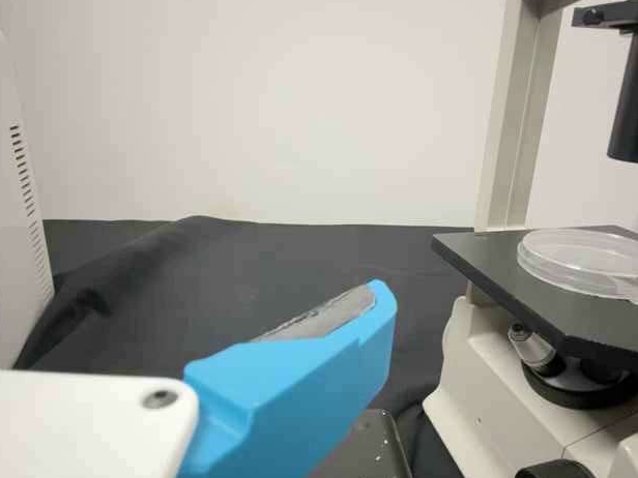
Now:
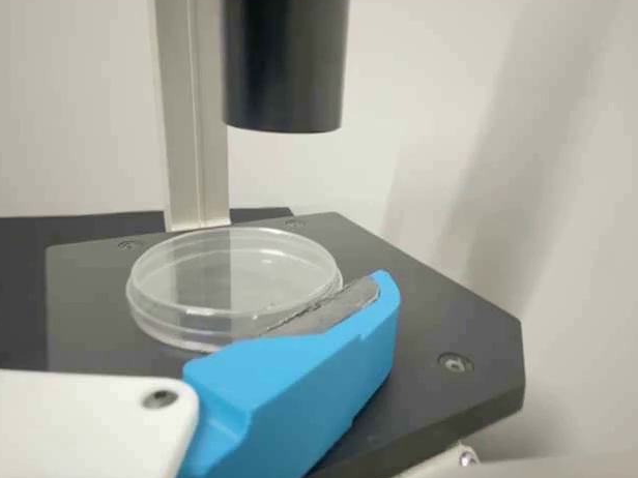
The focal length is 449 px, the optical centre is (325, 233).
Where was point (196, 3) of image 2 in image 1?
[530, 106]
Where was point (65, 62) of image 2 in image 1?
[328, 134]
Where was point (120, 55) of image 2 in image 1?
[367, 129]
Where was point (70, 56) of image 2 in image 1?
[332, 130]
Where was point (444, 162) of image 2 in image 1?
out of view
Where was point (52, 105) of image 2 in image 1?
[312, 164]
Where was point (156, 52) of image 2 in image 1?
[498, 136]
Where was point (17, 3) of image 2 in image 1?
[304, 92]
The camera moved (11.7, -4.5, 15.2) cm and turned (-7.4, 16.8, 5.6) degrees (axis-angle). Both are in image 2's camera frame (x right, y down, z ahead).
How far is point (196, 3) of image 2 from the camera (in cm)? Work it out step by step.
Same point in image 1: (530, 106)
Lens distortion: small
Without the rotation = (530, 106) rotated by (7.4, -16.8, -5.6) degrees = (377, 41)
Shift in x = 377 - 196 = 181 px
Pixels from centre = 377 - 325 = 52 px
Depth = (focal length · move right - pixels from centre · move ahead) / shift = (449 · 11.7 - 52 · 15.2) / 181 = (5253.3 - 790.4) / 181 = 4462.9 / 181 = 24.7 cm
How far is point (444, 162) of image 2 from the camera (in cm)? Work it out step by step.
Same point in image 1: out of view, so can't triangulate
Estimated depth ≈ 37.7 cm
